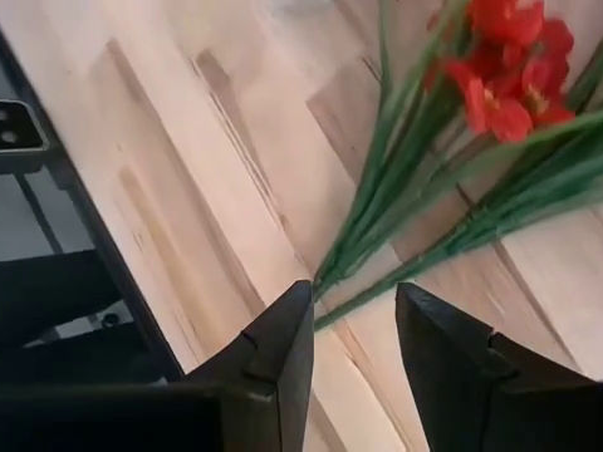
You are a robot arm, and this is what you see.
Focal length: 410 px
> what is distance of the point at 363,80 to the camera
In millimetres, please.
~191 millimetres
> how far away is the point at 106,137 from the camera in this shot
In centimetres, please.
~29.3 centimetres
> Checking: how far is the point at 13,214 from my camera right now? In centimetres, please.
~188.1 centimetres
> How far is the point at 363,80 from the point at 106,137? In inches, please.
~7.7 inches
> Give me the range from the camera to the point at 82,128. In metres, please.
~0.305 metres
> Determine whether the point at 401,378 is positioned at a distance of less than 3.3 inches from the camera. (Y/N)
N
